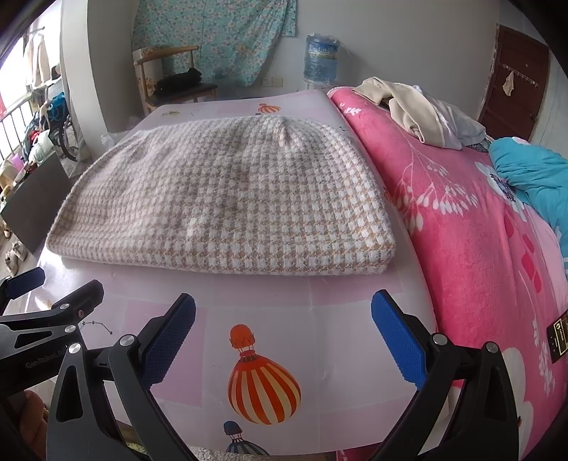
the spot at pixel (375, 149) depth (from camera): 373 millimetres
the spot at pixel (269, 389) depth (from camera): 143 millimetres
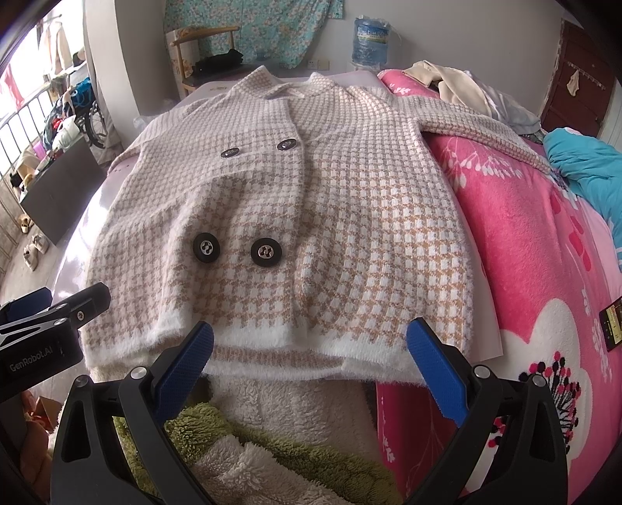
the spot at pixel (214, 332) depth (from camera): 169 millimetres
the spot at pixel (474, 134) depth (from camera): 315 millimetres
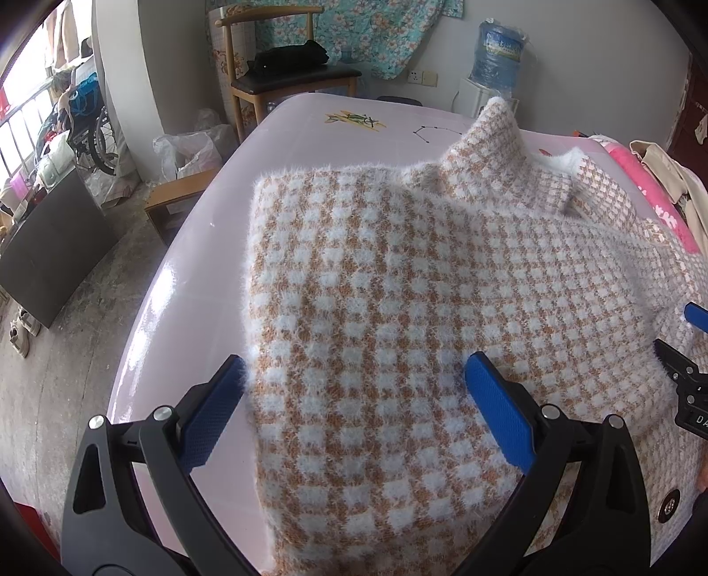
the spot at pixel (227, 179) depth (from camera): 204 millimetres
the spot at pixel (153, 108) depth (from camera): 748 millimetres
